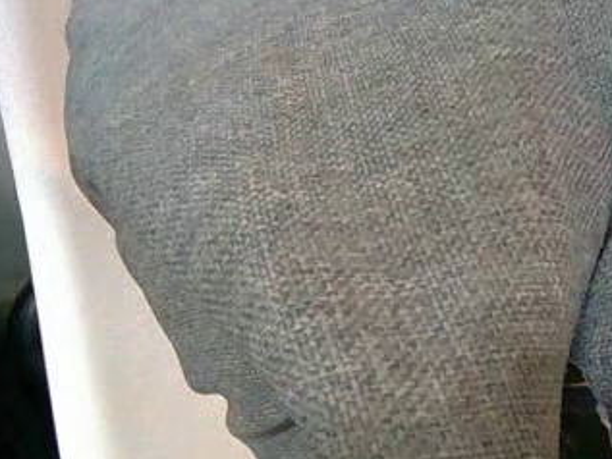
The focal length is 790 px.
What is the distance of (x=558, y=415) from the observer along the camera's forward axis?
2.78 inches

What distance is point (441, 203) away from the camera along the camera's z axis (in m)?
0.081

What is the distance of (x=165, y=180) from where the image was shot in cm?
10.1

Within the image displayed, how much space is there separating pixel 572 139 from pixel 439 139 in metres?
0.017

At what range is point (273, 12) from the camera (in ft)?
0.396

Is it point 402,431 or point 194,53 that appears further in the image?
point 194,53

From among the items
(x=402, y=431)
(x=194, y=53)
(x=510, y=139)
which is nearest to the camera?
(x=402, y=431)

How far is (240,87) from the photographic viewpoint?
0.105 meters

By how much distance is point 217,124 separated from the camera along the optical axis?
0.330 feet

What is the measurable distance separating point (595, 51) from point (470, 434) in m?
0.077

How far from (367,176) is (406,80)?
1.9 centimetres

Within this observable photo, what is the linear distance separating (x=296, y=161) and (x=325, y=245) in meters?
0.015

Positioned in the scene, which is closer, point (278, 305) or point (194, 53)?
point (278, 305)

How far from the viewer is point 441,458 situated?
62 mm

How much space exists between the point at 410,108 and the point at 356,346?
0.036 m

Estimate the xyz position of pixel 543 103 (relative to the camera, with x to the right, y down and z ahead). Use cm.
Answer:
(2.9, -1.5, 9.3)

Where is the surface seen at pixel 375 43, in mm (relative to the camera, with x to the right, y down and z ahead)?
(9, -24, 104)

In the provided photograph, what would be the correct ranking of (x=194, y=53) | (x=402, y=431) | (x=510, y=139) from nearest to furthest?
(x=402, y=431) < (x=510, y=139) < (x=194, y=53)

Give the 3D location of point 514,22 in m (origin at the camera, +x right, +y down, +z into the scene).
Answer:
(0.028, -0.028, 0.105)

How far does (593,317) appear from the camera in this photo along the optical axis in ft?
0.319

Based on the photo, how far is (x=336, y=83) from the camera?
0.324 ft

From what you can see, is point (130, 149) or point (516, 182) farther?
point (130, 149)
